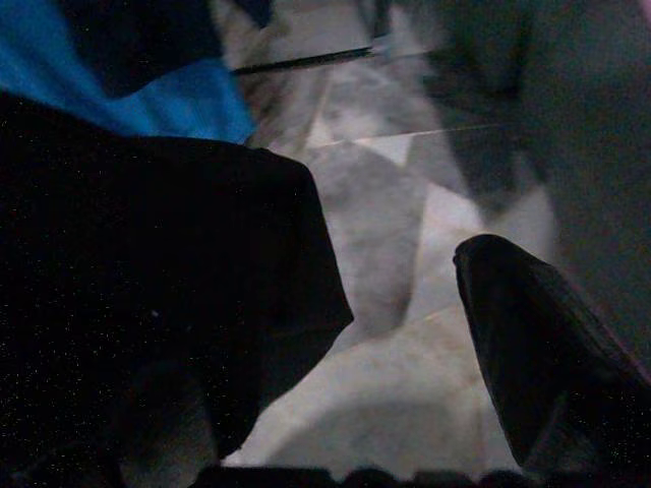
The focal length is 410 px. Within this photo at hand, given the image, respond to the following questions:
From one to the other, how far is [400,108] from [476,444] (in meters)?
0.715

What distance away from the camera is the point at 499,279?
0.259 feet

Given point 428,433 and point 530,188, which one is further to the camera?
point 530,188

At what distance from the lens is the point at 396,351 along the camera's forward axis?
27.46 inches

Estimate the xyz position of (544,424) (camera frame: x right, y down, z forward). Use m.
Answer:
(0.036, 0.031, 0.067)

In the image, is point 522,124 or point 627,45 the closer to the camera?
point 627,45

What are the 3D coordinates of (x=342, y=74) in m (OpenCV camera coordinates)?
(0.046, -0.422, 1.067)

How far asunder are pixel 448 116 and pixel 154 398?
96.8cm

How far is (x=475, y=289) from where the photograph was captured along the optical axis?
0.294ft

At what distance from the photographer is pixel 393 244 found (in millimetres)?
803

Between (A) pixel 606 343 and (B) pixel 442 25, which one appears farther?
(B) pixel 442 25

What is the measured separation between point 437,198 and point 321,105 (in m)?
0.392

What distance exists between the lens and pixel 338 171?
0.913 meters

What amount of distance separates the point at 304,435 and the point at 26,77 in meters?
0.689

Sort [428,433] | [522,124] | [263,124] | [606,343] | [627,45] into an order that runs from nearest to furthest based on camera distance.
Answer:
[606,343], [627,45], [428,433], [522,124], [263,124]

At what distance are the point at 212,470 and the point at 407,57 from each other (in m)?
1.136

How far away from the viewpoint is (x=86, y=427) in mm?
59

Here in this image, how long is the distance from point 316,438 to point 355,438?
0.061m

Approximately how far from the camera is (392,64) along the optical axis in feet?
3.447

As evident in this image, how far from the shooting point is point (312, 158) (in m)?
0.945

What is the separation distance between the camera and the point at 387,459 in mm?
616

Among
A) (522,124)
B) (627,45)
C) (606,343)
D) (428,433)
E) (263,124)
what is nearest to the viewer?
(606,343)

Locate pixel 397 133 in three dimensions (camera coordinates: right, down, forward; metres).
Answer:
(0.165, -0.236, 0.936)
